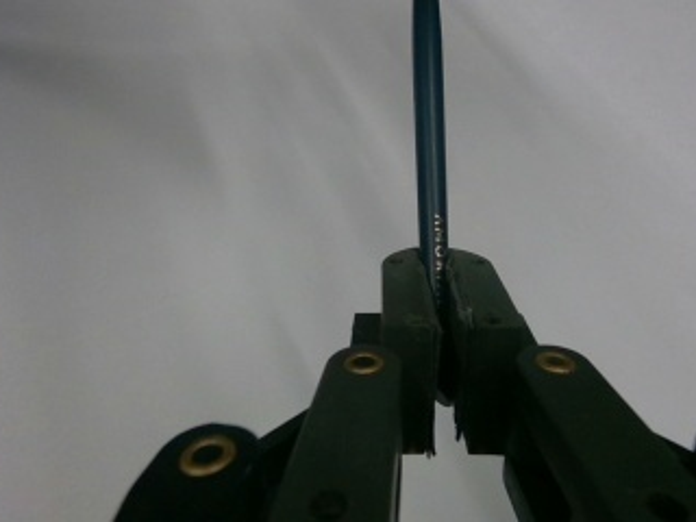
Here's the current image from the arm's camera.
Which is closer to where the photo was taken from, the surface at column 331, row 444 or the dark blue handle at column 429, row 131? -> The surface at column 331, row 444.
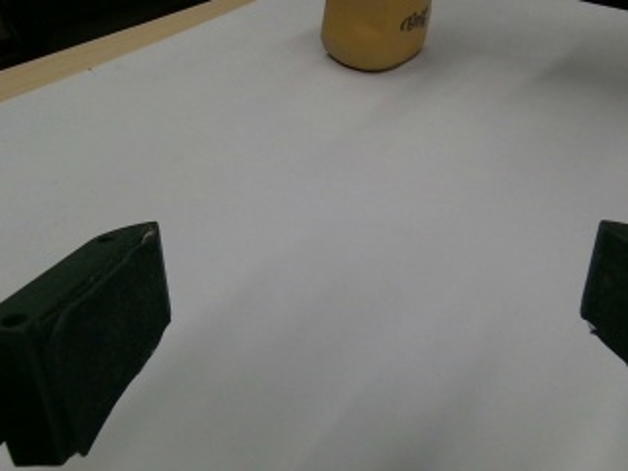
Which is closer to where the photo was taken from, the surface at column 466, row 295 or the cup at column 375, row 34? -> The surface at column 466, row 295.
